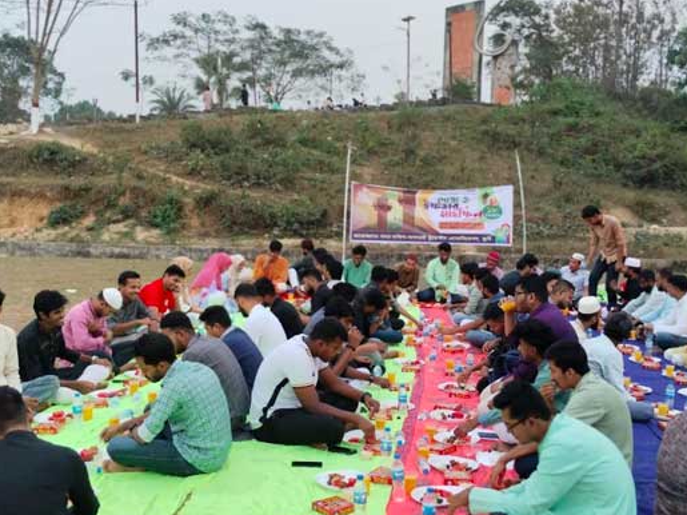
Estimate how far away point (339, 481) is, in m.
5.45
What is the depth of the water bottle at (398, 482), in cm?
528.9
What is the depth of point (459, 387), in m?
8.14
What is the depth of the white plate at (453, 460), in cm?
575.4
